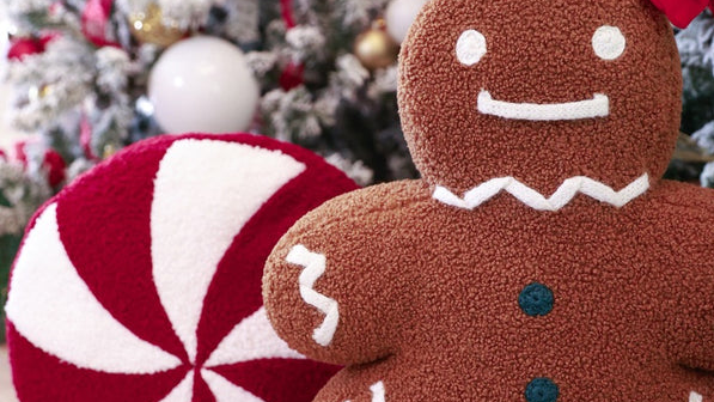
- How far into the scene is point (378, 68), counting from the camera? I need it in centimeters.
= 111.2
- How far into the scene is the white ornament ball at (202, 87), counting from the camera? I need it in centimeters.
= 103.8
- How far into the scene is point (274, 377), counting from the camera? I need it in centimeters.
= 77.3
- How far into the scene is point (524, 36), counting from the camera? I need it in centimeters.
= 61.6
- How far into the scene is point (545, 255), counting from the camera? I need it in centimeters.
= 64.1
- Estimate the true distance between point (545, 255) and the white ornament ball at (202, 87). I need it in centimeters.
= 50.1
